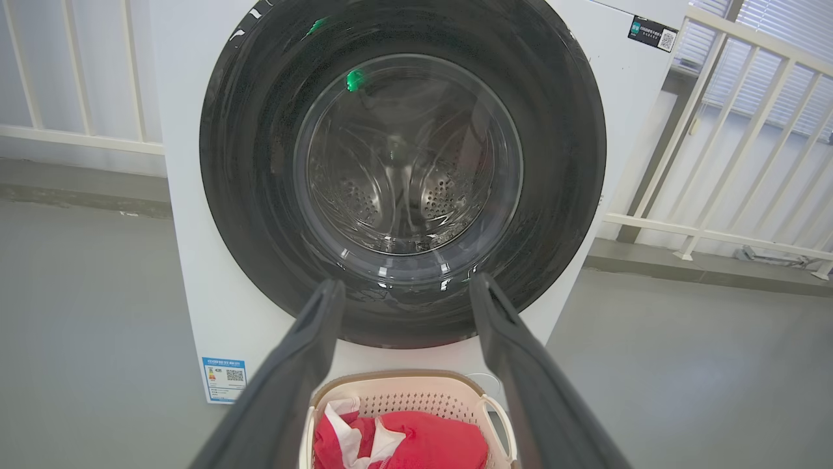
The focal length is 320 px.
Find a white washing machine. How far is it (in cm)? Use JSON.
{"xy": [400, 132], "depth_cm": 38.9}
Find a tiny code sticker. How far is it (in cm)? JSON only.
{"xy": [224, 370], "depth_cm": 48.6}
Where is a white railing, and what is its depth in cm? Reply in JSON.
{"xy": [102, 144], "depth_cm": 89.8}
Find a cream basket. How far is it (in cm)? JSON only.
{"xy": [440, 393], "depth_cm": 52.0}
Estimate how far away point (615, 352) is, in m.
0.844
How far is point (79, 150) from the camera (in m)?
0.933
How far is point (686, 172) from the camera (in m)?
1.172
